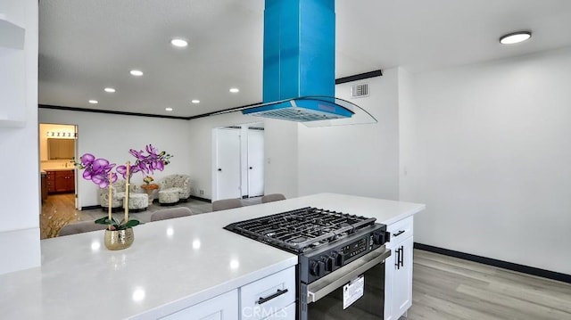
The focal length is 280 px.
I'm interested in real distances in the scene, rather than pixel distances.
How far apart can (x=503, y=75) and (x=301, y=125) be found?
9.00 ft

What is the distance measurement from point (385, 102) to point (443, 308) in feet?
7.88

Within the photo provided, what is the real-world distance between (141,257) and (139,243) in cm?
21

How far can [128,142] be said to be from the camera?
7336mm

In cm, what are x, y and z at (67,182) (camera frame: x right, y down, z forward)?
(-739, 76, 955)

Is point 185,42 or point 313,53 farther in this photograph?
point 185,42

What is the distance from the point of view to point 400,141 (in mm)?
3588

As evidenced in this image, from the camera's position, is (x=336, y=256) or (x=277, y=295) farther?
(x=336, y=256)

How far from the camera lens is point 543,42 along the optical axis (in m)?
2.81

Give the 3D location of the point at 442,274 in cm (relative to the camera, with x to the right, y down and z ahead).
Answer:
(175, 127, 314)

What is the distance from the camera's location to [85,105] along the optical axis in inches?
245

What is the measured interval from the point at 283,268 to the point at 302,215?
863 mm

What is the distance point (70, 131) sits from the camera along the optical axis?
32.8 ft

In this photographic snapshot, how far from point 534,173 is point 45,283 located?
13.8 feet

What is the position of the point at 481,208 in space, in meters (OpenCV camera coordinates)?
(2.40, 0.59, 3.46)

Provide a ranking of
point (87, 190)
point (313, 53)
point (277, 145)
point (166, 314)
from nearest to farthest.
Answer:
point (166, 314)
point (313, 53)
point (277, 145)
point (87, 190)

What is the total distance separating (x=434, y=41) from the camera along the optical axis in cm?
280

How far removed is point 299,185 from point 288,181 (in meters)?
0.43

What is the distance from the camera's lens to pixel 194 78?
411cm

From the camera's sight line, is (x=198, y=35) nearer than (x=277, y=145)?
Yes

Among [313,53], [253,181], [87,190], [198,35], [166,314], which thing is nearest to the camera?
[166,314]

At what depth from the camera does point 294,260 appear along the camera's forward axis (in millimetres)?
1275

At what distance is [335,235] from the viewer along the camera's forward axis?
5.00ft
